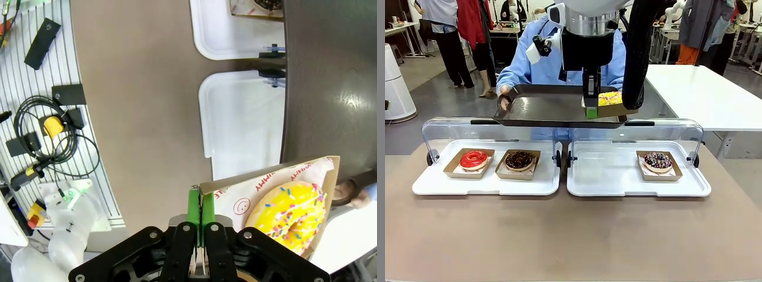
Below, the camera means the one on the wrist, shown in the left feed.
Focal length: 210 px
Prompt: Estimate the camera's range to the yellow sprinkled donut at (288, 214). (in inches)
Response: It's roughly 6.3 in from the lens.

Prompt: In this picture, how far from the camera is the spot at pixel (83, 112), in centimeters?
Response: 55.9 cm.

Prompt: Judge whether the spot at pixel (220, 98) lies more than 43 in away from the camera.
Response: Nope

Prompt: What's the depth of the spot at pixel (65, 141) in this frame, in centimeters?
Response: Depth: 58.1 cm.

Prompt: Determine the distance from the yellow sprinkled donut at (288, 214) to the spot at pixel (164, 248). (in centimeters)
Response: Estimated: 11.5 cm.

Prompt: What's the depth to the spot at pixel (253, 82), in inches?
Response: Roughly 16.9 in from the viewpoint.

